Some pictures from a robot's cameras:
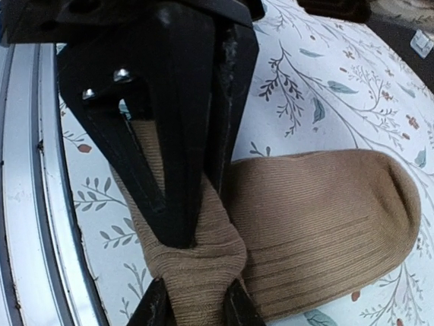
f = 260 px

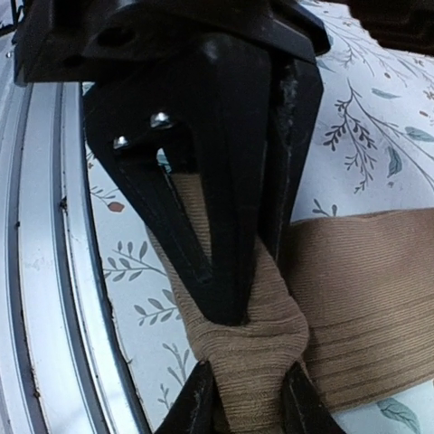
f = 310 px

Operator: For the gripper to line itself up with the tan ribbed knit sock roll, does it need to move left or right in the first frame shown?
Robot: right
